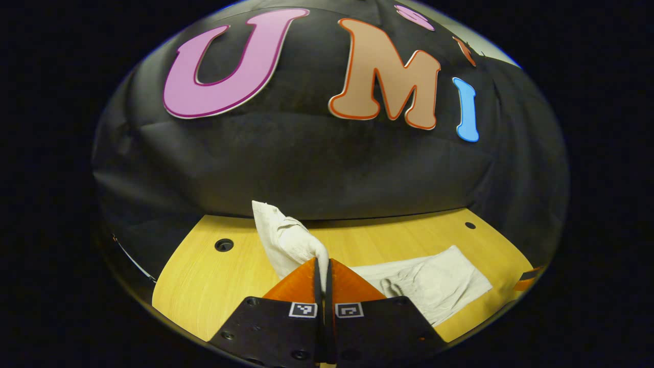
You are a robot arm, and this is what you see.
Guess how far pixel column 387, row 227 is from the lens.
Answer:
18.5 inches
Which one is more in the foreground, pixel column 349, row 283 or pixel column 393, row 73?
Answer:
Pixel column 349, row 283
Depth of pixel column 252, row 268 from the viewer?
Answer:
11.3 inches
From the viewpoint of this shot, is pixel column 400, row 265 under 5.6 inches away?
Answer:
Nope
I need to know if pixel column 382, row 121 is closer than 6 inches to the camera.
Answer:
Nope
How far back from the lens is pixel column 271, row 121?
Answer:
10.2 inches
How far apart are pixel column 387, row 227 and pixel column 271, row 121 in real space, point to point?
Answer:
17.8 inches
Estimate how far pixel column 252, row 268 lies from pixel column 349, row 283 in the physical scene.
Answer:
11.4 inches
